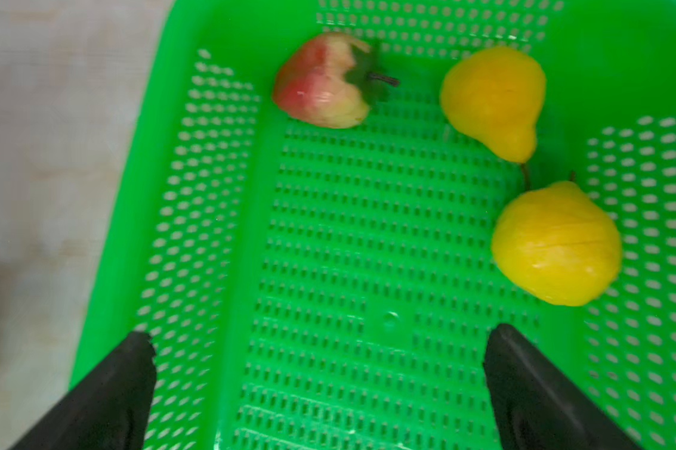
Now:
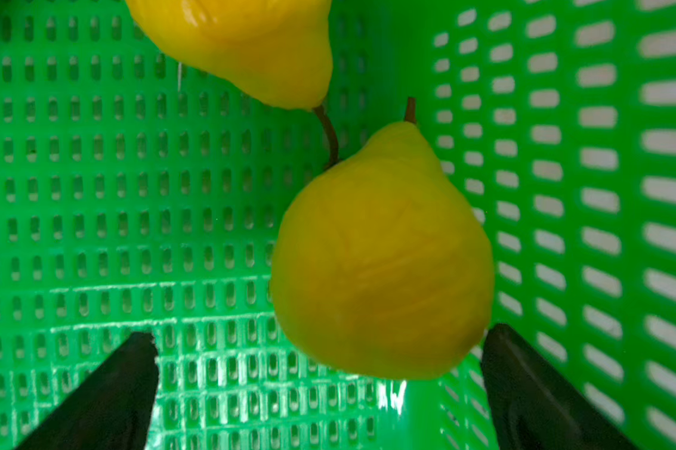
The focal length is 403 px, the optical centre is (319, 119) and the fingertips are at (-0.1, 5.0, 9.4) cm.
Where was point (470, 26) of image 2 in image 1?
[610, 134]
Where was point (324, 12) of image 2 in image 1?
[535, 118]
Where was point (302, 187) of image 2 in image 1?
[509, 200]
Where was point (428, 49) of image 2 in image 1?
[585, 146]
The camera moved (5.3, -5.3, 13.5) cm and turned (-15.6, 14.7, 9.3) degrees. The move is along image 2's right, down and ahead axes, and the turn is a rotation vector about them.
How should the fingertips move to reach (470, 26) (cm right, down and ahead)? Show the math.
Match in image 1: (610, 134)
Lens distortion: small, but non-square pixels can throw off triangulation
Depth ≈ 10.8 cm
Right of the camera ≈ 4.1 cm
Down from the camera ≈ -2.3 cm
Offset = (right, down, depth) − fingertips = (4.1, -2.3, 10.8) − (-0.1, 5.0, 9.4) = (4.2, -7.3, 1.4) cm
Would closing now pinch that exact spot? no
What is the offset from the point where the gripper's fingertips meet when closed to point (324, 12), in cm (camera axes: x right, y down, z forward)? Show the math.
Match in image 1: (535, 118)
Lens distortion: small
With the camera's turn undone = (535, 118) rotated by (15.6, -14.7, -9.3) degrees = (411, -15)
Parallax in x = 411 − 324 = 87 px
Pixels from centre = 411 − 319 = 92 px
Depth = (focal length × move right − pixels from centre × move ahead) / parallax = (403 × 5.3 − 92 × 13.5) / 87 = (2135.9 − 1242) / 87 = 893.9 / 87 = 10.3 cm
Right of the camera = (x − centre x) × depth / focal length = (324 − 319) × 10.3 / 403 = 0.1 cm
Down from the camera = (y − centre y) × depth / focal length = (12 − 119) × 10.3 / 403 = -2.7 cm
Offset = (right, down, depth) − fingertips = (0.1, -2.7, 10.3) − (-0.1, 5.0, 9.4) = (0.2, -7.7, 0.9) cm
Would closing now pinch that exact spot? no
